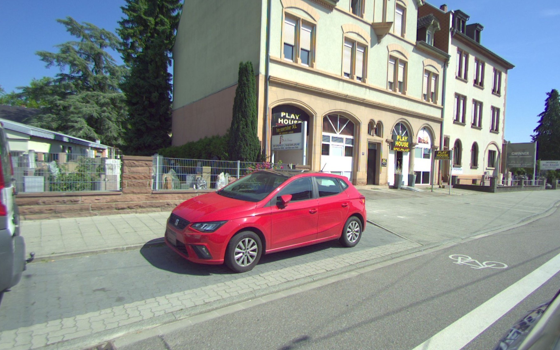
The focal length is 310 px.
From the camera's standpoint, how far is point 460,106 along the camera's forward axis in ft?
80.6

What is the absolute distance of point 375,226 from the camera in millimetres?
7922

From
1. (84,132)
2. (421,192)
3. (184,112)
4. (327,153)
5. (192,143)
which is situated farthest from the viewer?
(84,132)

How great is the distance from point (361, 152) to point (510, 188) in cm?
1364

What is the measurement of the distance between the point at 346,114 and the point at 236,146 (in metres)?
7.27

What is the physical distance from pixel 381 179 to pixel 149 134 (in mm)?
16558

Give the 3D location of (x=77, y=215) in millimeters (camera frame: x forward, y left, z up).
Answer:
(6762, 4523, -883)

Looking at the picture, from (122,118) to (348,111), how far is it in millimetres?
16778

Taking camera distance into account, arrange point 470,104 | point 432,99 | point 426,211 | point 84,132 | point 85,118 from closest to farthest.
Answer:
point 426,211
point 432,99
point 470,104
point 84,132
point 85,118

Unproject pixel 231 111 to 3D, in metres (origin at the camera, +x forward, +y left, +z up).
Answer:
(12.19, 1.93, 2.44)

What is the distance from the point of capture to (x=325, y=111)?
16003 mm

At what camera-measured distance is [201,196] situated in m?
4.98

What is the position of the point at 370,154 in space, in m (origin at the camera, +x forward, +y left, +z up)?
(18.39, -5.33, 1.15)

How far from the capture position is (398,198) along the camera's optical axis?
13837 millimetres

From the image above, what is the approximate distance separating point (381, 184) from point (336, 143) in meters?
4.26

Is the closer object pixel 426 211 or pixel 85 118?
pixel 426 211

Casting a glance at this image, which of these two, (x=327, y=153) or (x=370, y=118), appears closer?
(x=327, y=153)

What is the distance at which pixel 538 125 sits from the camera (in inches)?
2303

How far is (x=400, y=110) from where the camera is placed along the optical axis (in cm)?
1945

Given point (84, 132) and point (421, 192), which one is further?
point (84, 132)

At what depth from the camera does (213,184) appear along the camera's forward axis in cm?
552

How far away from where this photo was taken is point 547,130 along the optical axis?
191 feet

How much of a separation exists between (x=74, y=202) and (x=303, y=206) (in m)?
5.18
